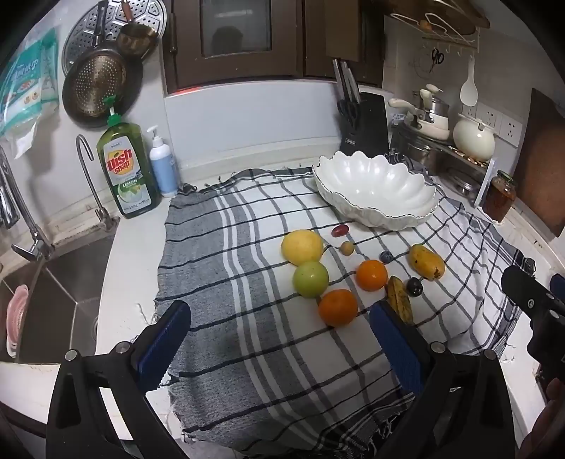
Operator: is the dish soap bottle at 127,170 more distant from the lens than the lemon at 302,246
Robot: Yes.
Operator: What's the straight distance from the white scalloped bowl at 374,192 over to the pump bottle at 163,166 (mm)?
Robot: 514
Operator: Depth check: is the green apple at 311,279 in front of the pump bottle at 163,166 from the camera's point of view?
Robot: Yes.
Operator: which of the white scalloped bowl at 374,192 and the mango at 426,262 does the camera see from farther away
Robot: white scalloped bowl
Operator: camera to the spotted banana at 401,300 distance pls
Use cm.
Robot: 24.6
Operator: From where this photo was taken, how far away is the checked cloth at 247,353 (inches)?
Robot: 9.0
